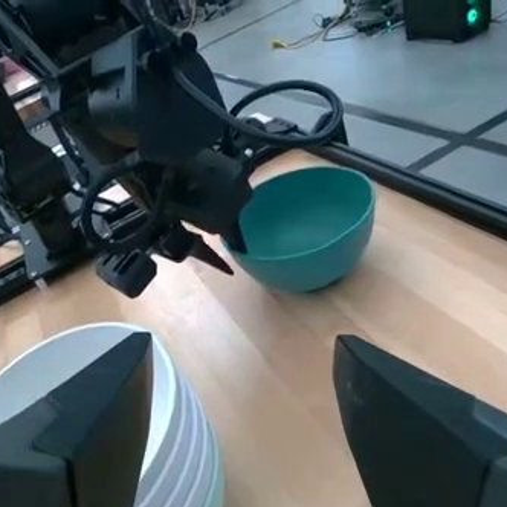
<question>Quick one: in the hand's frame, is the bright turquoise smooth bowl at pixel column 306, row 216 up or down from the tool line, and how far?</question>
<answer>Down: 7.1 cm.</answer>
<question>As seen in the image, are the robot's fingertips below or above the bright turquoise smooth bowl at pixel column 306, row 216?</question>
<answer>Below.</answer>
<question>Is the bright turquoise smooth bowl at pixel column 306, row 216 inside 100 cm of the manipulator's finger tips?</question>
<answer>Yes.</answer>
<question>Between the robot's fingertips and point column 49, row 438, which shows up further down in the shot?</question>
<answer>Point column 49, row 438.</answer>
